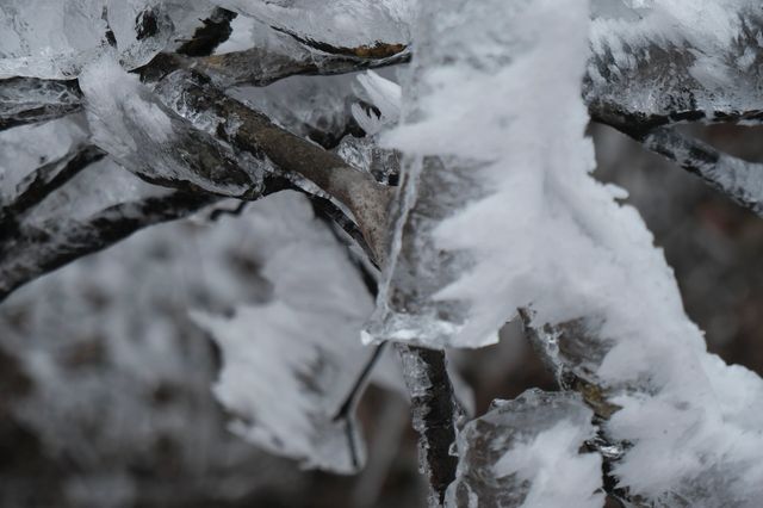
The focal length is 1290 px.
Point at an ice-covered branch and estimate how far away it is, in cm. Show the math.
Location: (273, 147)
Edges: (152, 70), (385, 216)
Size in the image = sqrt((385 - 152)^2 + (216 - 70)^2) = 275 px
True size: about 7.0 cm
Distance = focal length * true size / size in the image = 1290 * 7.0 / 275 = 32.8 cm
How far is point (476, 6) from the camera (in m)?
0.285
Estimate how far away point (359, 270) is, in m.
0.457
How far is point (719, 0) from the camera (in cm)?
34.0
